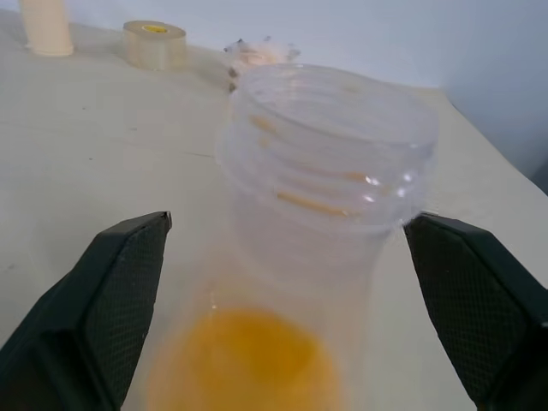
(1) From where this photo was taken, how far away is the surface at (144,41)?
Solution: 48.1 cm
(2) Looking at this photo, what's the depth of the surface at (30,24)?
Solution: 45.7 cm
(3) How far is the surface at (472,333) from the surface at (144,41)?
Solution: 53.5 cm
